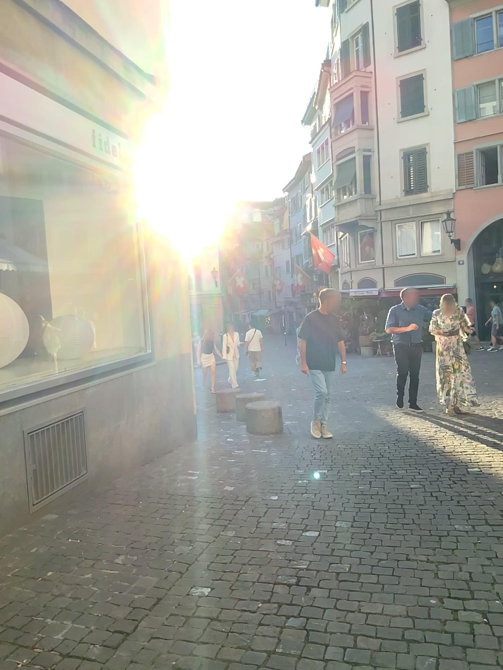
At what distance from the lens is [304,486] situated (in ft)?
15.3

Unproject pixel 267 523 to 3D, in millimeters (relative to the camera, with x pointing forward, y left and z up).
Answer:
(3822, -115, -1342)

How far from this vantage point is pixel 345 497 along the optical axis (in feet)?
14.3

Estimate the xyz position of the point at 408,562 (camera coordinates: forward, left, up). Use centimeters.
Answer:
(311, -88, -131)

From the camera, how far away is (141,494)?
446cm

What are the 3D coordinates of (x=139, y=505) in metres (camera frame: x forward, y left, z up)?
(4.21, 0.84, -1.34)

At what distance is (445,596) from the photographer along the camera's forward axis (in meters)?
2.71

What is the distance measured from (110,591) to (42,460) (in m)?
1.49

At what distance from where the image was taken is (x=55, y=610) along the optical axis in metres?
2.70

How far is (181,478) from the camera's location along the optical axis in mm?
4922

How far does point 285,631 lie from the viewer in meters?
2.48

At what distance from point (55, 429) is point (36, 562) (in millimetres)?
1222

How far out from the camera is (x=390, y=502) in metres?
4.16

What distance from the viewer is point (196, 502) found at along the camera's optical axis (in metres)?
4.30

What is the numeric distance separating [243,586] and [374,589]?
0.67 meters
